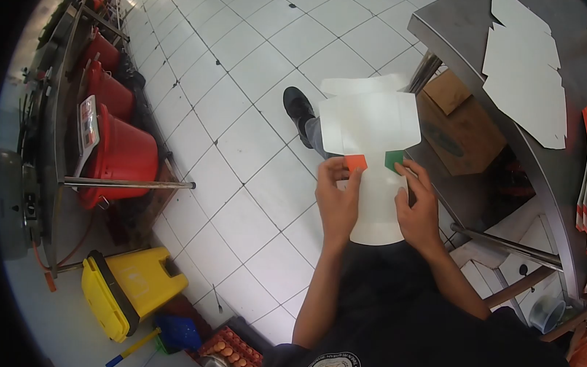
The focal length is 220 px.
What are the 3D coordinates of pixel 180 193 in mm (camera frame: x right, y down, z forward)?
(-695, 68, 1242)

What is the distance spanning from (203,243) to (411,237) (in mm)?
1178

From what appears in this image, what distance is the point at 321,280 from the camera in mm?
349

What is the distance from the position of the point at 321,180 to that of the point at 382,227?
0.14 metres

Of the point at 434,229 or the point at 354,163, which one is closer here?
the point at 434,229

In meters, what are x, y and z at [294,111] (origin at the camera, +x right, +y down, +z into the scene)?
(-0.001, -0.284, 0.861)

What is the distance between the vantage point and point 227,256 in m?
1.17

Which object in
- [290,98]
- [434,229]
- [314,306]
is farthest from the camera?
[290,98]

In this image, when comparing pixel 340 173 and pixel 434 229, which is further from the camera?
pixel 340 173

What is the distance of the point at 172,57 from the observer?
4.388ft

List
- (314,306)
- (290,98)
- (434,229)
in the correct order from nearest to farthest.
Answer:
(434,229) → (314,306) → (290,98)

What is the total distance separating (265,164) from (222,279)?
718 millimetres

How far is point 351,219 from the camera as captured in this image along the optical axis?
33.9 centimetres

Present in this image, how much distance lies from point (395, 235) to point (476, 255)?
64.3cm

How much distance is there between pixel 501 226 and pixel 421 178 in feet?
2.39

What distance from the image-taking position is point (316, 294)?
35.0 cm

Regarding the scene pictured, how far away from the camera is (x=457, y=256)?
0.76 meters

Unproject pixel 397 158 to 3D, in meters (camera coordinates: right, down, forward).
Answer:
(0.177, -0.043, 0.353)

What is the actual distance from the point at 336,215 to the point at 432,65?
33.8 centimetres

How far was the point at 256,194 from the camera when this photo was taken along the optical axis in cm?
110.4

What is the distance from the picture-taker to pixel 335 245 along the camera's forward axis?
0.34m

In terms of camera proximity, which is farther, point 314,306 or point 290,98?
point 290,98

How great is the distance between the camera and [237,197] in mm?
1142
